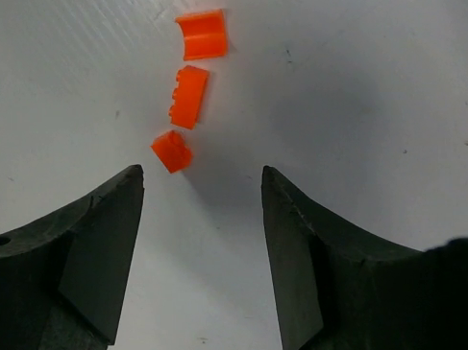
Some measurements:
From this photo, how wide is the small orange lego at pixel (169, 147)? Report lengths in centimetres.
Around 1.2 centimetres across.
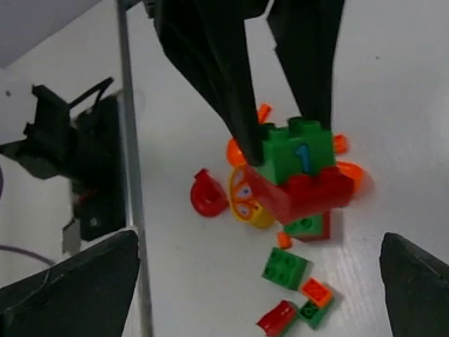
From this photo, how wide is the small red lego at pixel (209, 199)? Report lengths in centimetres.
Around 4.0 centimetres across.
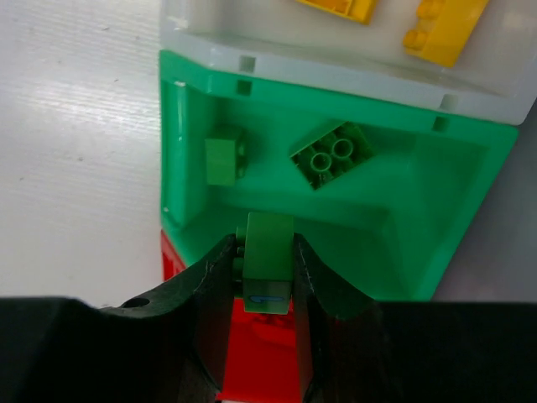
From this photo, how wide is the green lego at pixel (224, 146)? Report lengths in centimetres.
Around 2.5 centimetres across.
